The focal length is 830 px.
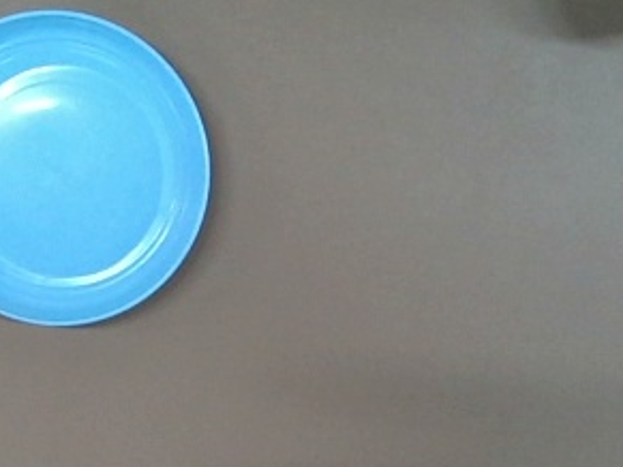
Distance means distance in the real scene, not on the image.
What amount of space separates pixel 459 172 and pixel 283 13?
15.7cm

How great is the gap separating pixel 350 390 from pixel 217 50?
25.0cm

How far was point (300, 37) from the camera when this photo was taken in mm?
567

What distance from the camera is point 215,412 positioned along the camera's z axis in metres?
0.577

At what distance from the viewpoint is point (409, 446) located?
603 mm

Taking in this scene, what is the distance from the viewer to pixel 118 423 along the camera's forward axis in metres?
0.566

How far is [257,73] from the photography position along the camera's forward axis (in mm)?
564

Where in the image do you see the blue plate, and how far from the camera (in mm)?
(52,168), 540 mm

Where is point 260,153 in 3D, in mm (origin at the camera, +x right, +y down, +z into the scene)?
(-36, -53, 568)

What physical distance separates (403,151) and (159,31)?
0.180m

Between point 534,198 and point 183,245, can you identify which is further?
point 534,198

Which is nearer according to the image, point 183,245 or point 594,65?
point 183,245

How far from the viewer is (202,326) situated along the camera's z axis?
0.571 meters

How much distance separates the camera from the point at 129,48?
0.533m

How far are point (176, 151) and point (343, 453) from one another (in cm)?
24.4

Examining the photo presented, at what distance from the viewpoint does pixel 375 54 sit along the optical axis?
57.6 cm

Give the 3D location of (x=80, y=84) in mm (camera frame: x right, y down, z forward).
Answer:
(-151, -97, 539)
